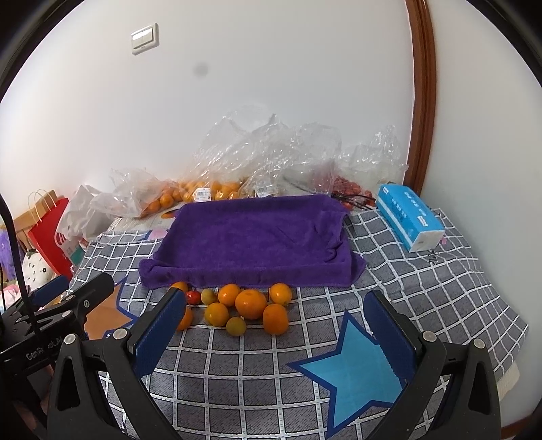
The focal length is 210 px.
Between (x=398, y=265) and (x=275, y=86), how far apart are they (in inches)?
19.74

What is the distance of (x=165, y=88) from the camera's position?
1.374ft

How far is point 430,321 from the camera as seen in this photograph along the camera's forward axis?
22.3cm

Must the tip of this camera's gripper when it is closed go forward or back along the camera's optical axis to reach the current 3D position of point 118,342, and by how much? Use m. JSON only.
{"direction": "back", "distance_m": 0.074}

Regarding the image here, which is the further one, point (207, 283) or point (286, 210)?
point (286, 210)

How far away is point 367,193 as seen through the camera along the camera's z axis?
0.480 metres

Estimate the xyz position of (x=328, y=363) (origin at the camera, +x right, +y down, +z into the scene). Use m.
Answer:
(0.065, 0.160, 0.210)

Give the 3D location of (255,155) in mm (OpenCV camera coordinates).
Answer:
(-48, -184, 489)

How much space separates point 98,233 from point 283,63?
29.99 inches

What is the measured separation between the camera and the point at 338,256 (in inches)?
13.27

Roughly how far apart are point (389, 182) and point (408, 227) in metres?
0.281

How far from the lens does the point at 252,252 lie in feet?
1.224

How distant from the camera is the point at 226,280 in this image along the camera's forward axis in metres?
0.307

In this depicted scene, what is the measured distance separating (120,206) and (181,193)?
183mm

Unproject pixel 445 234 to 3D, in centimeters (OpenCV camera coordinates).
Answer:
(40.8, 0.8, 37.6)

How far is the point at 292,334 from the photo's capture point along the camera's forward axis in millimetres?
251

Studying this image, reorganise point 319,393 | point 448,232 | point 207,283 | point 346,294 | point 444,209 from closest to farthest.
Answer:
point 319,393 < point 346,294 < point 207,283 < point 448,232 < point 444,209

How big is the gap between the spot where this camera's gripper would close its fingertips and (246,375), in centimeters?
15.6

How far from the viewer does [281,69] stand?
419mm

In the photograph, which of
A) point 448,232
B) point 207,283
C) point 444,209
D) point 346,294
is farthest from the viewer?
point 444,209

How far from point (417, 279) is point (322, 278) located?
0.551 feet

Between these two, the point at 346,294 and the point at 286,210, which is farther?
the point at 286,210

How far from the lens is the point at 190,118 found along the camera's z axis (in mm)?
485

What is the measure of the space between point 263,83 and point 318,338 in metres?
0.564

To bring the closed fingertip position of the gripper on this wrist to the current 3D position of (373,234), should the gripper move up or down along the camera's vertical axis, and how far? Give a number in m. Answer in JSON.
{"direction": "up", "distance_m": 0.030}

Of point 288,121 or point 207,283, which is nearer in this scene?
point 207,283

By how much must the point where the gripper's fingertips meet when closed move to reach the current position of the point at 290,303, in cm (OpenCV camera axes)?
(2.2, 7.0, 16.1)
